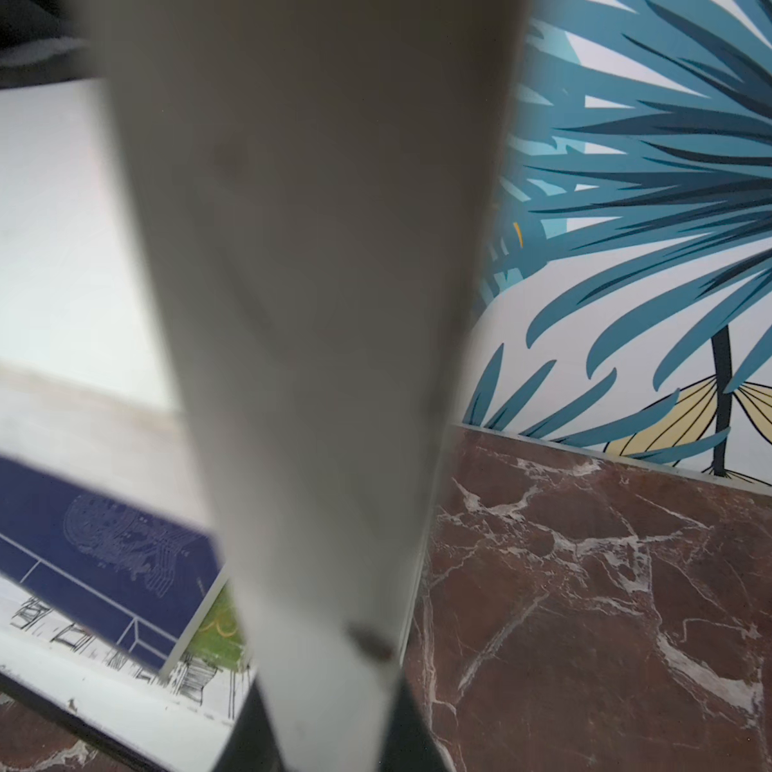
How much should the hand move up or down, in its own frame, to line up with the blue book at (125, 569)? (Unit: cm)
Move the gripper 5cm down.
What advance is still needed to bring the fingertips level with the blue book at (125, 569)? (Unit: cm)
6cm ahead.
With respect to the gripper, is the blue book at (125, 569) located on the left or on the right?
Left!
